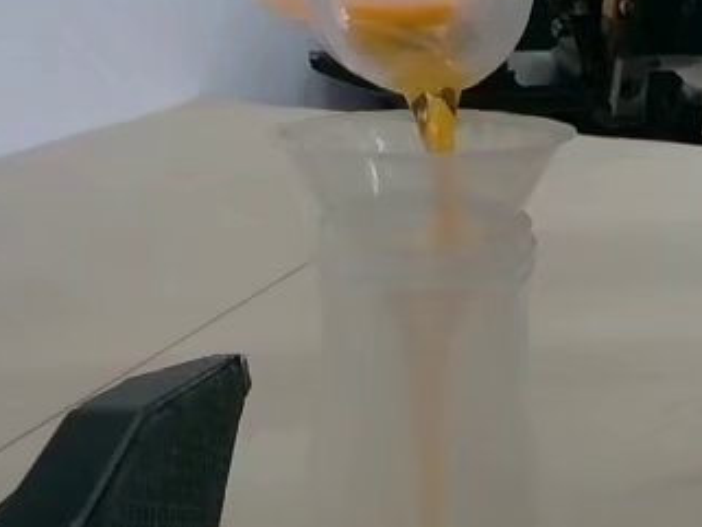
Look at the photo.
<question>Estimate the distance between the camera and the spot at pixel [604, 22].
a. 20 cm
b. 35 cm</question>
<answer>a.</answer>
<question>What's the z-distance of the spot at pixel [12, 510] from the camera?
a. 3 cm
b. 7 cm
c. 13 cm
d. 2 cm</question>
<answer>b.</answer>
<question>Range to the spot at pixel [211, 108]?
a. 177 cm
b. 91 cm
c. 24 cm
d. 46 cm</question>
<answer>b.</answer>
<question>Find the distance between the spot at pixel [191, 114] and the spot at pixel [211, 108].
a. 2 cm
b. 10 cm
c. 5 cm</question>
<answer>a.</answer>
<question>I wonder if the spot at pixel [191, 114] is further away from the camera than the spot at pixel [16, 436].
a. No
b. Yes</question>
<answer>b.</answer>
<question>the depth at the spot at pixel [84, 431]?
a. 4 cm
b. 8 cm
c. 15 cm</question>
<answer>b.</answer>
